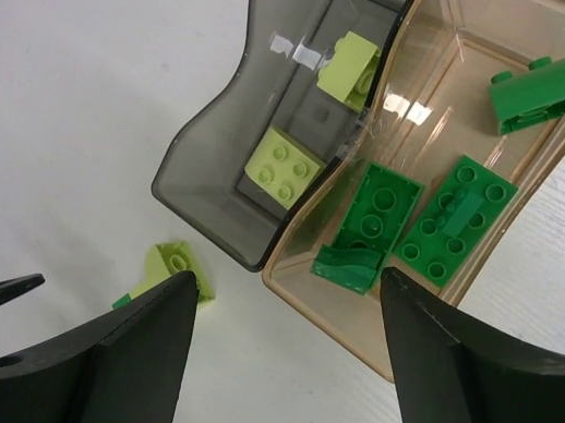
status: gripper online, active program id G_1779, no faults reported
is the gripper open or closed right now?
it's open, with a clear gap between the two dark fingers.
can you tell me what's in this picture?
two see-through bins, one smoky grey and one amber-tinted, sit side by side on a pale surface with light and dark green toy bricks in and near them, and dark gripper fingers show at the bottom.
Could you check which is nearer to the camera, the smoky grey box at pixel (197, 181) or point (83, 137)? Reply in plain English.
Of point (83, 137) and the smoky grey box at pixel (197, 181), the one nearer the lens is the smoky grey box at pixel (197, 181).
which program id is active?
the active program id is G_1779.
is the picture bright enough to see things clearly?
yes, the lighting is fairly even and things are easy to make out, though it looks a little soft.
